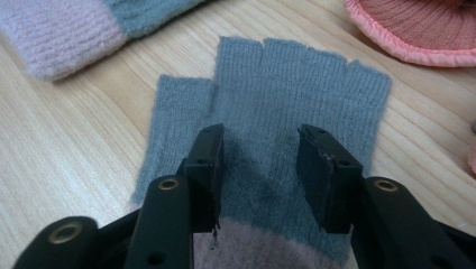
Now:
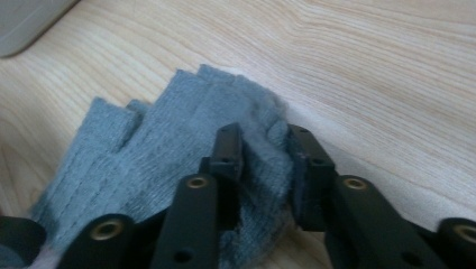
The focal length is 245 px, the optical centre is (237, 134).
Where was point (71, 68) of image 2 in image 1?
out of view
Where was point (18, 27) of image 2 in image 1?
out of view
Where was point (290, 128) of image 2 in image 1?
on the gripper
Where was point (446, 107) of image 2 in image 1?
out of view
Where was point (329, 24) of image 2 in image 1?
out of view
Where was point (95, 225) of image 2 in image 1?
on the gripper
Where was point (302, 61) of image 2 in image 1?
out of view
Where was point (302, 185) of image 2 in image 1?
on the gripper
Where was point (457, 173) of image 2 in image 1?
out of view
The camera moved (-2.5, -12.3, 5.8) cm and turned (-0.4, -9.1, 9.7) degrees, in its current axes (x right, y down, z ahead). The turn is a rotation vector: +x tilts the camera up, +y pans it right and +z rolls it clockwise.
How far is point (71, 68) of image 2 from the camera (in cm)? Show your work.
Match in image 1: out of view, so can't triangulate
Estimated depth ~ 17.9 cm
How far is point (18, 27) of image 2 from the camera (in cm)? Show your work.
Match in image 1: out of view, so can't triangulate
Estimated depth ~ 18.9 cm
